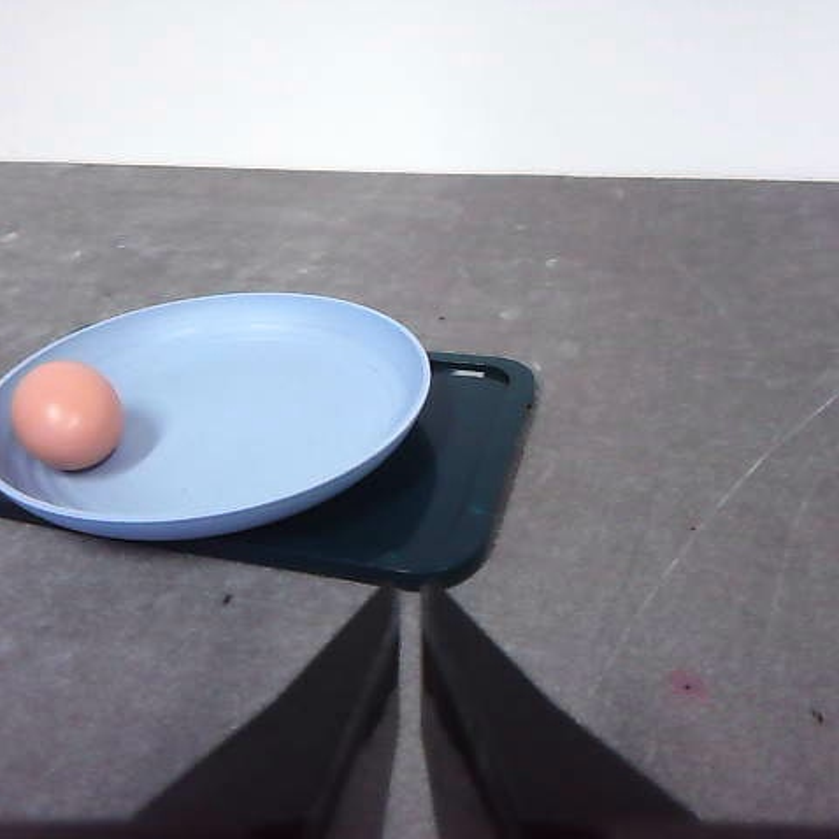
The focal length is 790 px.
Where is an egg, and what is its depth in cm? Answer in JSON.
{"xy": [65, 409], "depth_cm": 32.3}
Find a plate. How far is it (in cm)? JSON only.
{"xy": [264, 401], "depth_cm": 38.4}
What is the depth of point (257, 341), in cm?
42.6
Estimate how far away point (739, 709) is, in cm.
24.0
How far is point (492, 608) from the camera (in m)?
0.278
